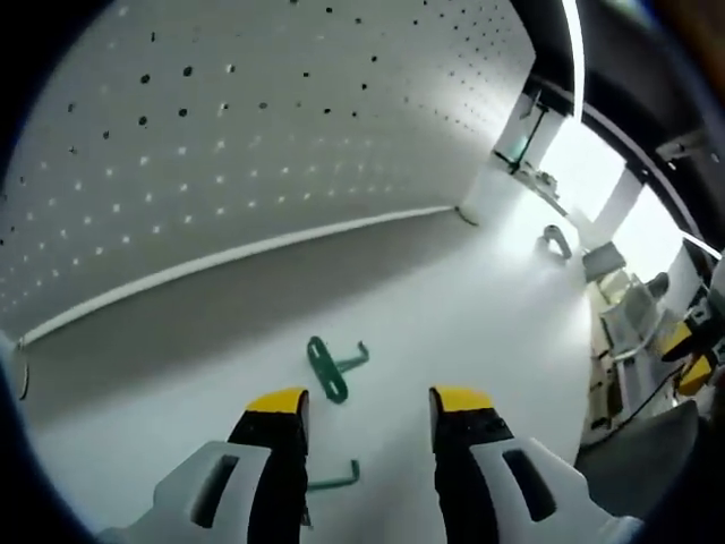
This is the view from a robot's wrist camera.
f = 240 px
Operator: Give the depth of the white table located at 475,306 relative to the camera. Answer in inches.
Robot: 10 inches.
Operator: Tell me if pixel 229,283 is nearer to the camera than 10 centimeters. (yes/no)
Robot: No.
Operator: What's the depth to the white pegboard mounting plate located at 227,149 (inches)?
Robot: 5 inches.
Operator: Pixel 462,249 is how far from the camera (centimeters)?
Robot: 32 centimeters.
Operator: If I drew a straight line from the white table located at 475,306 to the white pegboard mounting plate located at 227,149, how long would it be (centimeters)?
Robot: 27 centimeters.
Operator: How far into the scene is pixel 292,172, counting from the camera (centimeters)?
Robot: 17 centimeters.
